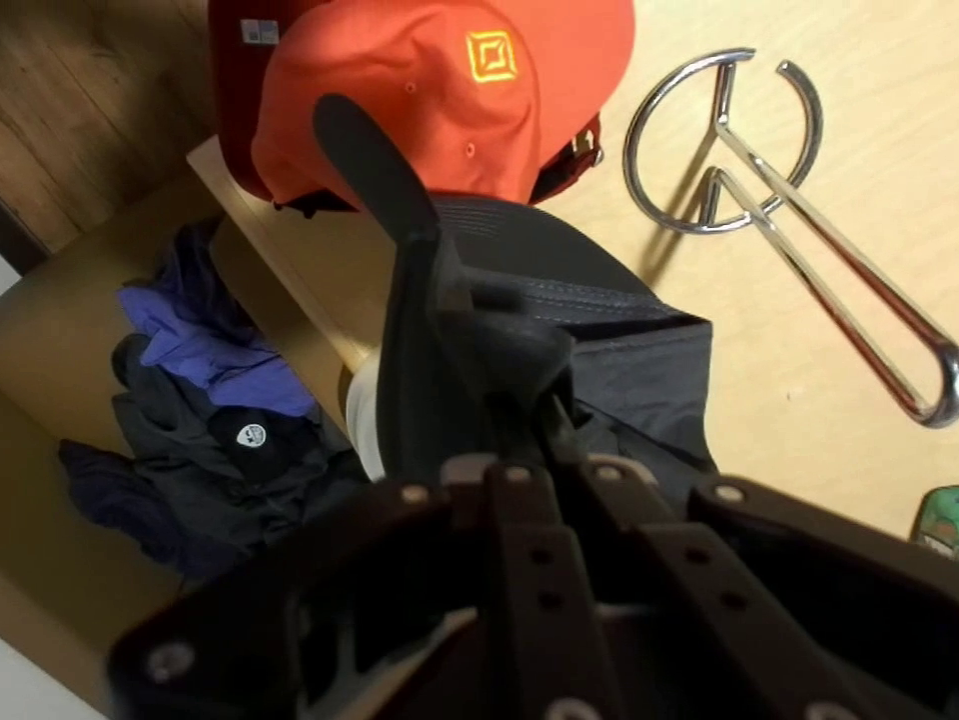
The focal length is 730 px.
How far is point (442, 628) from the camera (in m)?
0.12
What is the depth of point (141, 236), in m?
1.04
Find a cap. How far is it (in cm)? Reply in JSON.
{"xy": [482, 78], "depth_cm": 43.2}
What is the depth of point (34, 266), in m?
1.46
